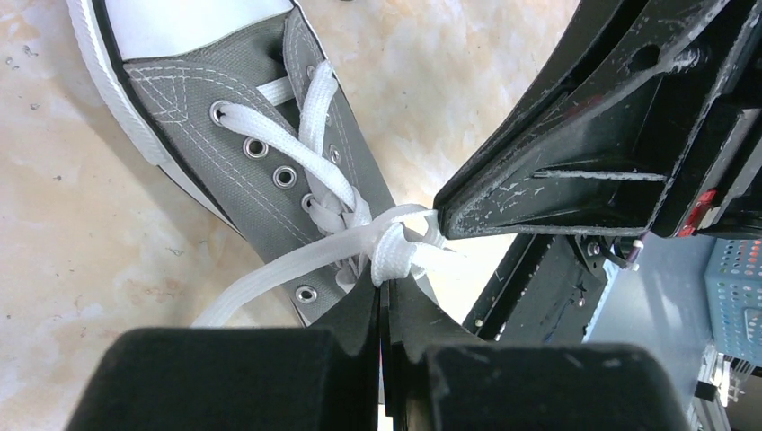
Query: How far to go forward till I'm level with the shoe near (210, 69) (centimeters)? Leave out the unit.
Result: 4
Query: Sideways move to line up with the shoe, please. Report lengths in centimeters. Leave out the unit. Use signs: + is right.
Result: -6
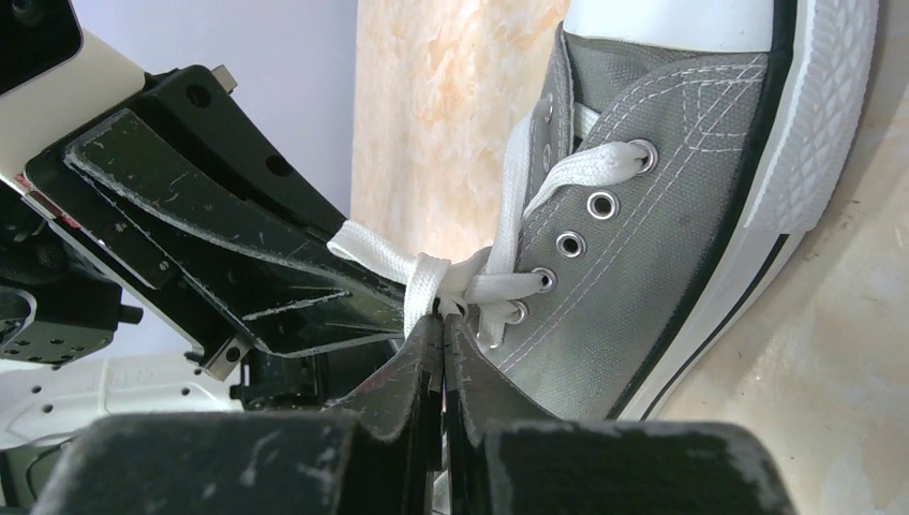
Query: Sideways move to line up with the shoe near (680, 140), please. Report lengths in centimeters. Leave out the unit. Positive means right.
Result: 6
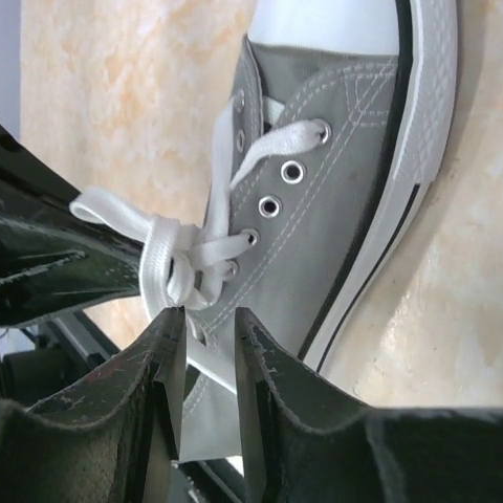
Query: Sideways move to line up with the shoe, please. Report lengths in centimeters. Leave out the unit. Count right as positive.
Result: 4
